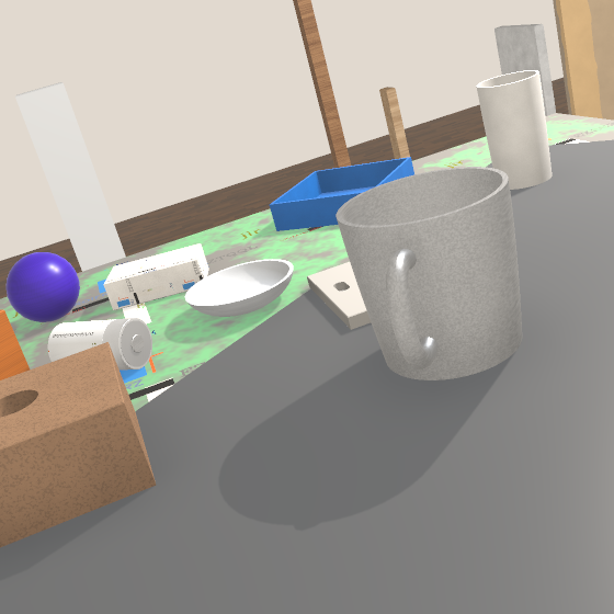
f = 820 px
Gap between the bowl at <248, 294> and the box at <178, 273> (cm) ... 3
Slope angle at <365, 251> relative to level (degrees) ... 87
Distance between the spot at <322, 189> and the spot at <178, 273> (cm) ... 23
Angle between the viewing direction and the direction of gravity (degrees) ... 69
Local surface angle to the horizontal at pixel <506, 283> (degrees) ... 85
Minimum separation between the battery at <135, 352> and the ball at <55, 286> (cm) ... 9
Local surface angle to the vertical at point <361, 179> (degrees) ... 0
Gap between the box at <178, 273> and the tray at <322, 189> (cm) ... 9
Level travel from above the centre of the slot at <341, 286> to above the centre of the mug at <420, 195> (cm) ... 12
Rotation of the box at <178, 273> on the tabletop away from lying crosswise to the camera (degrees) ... 3
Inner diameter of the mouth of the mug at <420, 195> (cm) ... 8
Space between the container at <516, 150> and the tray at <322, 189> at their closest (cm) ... 9
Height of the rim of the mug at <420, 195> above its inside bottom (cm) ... 8
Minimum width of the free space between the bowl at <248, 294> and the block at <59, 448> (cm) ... 10
